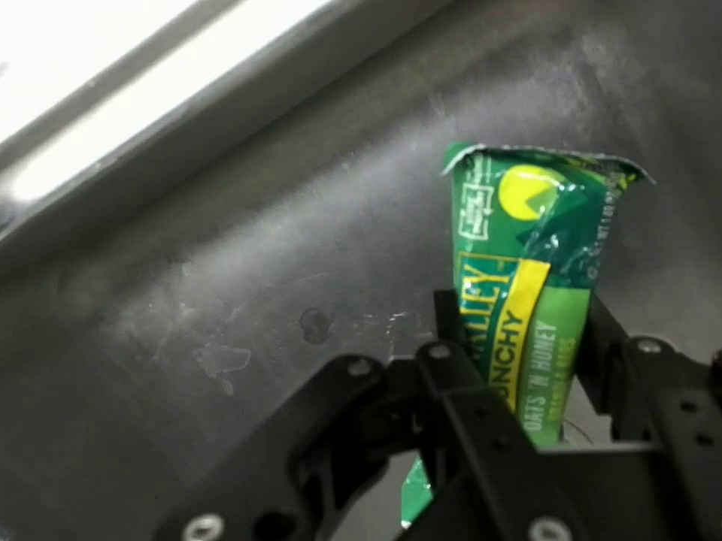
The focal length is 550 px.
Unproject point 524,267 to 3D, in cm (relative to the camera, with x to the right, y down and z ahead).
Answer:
(4.2, -0.1, 13.7)

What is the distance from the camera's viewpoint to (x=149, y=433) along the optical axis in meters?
0.360

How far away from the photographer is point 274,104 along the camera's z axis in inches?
9.83

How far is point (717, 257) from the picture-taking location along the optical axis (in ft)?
0.965

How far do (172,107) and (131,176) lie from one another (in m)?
0.051

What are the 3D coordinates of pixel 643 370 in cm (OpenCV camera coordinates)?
(5.9, 2.1, 11.0)

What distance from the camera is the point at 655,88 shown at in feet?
0.890

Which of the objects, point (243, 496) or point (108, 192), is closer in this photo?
point (243, 496)

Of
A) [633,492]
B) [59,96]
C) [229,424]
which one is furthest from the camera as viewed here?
[229,424]

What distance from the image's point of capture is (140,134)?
0.195 m

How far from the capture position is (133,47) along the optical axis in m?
0.180

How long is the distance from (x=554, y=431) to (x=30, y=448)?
0.853 ft

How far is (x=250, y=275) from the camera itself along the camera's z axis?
340 millimetres

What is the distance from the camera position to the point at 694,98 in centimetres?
26.9

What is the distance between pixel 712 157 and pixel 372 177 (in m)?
0.184

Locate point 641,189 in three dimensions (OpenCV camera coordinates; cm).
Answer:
(15.5, -4.5, 28.9)

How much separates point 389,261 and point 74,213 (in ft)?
0.533

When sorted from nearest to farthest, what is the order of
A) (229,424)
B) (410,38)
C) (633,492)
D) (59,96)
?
(633,492) → (59,96) → (410,38) → (229,424)

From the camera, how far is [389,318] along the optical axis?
33.8 centimetres

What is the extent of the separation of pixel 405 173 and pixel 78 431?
9.05 inches

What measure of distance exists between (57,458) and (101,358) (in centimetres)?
6.8

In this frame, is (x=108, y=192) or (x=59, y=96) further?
(x=108, y=192)

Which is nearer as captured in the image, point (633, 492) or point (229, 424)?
point (633, 492)
